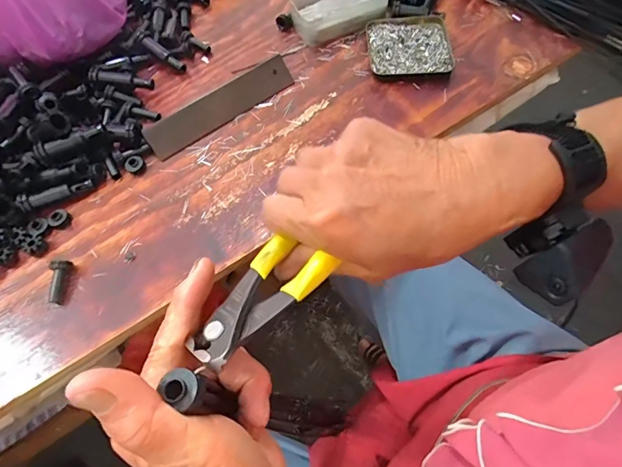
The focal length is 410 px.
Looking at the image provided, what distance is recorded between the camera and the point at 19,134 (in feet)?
1.386

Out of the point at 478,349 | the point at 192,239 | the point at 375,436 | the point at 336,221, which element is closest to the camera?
the point at 336,221

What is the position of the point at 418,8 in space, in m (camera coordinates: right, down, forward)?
(0.130, -0.270, 0.482)

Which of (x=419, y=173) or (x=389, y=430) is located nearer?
(x=419, y=173)

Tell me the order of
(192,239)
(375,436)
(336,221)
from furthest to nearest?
(375,436) > (192,239) > (336,221)

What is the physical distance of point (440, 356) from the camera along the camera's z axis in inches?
18.45

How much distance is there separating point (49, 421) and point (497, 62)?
3.998ft

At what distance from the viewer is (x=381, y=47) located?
47.7 cm

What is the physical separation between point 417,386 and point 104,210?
0.404 meters

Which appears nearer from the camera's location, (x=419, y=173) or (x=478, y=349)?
(x=419, y=173)

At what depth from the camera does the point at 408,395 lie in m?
0.507

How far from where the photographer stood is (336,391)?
1037mm

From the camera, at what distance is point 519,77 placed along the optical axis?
45.8cm

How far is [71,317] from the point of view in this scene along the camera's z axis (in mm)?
379

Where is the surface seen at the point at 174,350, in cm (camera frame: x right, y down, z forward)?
(-6.6, 5.6, 20.2)

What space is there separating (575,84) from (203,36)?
1.508ft

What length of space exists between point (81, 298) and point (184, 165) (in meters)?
0.160

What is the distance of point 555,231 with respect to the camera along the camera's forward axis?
225mm

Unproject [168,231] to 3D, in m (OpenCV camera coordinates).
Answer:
(-0.138, -0.002, 0.403)

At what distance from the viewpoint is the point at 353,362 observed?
3.439ft

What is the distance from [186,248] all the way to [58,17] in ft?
0.924

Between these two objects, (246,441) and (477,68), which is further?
(477,68)

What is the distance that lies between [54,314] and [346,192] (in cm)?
32.2
